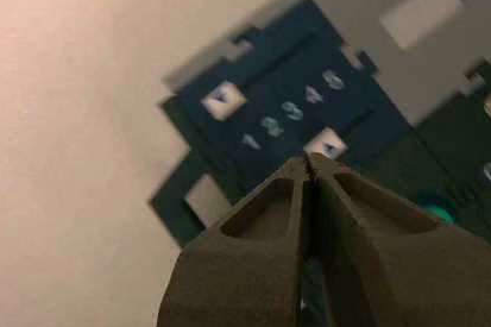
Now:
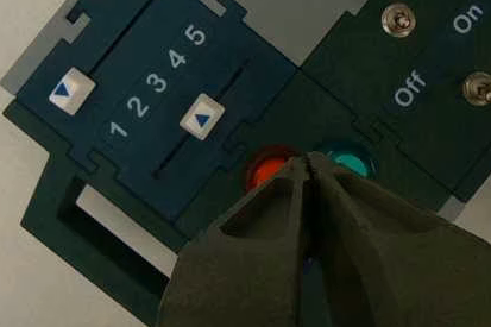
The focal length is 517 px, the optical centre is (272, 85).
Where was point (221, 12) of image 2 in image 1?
[357, 66]
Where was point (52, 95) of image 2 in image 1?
[207, 100]
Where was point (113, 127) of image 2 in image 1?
[246, 138]
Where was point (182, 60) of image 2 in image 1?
[318, 97]
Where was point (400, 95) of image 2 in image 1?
[489, 170]
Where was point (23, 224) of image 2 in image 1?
[152, 203]
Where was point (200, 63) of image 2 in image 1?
[331, 103]
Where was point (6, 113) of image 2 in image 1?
[162, 106]
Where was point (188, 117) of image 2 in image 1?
[314, 144]
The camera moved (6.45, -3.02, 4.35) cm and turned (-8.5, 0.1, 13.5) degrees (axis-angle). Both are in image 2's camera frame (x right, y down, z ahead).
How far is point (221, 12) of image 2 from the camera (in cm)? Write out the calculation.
Same point in image 1: (357, 66)
Lens distortion: small
Without the rotation = (357, 66) rotated by (8.5, -0.1, -13.5) degrees = (342, -31)
Disparity in x = 342 - 221 = 121 px
Pixels from centre = 342 - 272 = 70 px
Depth = (focal length * move right - pixels from centre * move ahead) / disparity = (517 * 6.45 - 70 * 4.35) / 121 = (3334.65 - 304.5) / 121 = 3030.15 / 121 = 25.0 cm
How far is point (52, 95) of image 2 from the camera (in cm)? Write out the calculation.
Same point in image 1: (207, 100)
Lens distortion: small
Without the rotation = (207, 100) rotated by (8.5, -0.1, -13.5) degrees = (202, 39)
Disparity in x = 202 - 52 = 150 px
Pixels from centre = 202 - 272 = -70 px
Depth = (focal length * move right - pixels from centre * move ahead) / disparity = (517 * 6.45 - (-70) * 4.35) / 150 = (3334.65 - (-304.5)) / 150 = 3639.15 / 150 = 24.3 cm
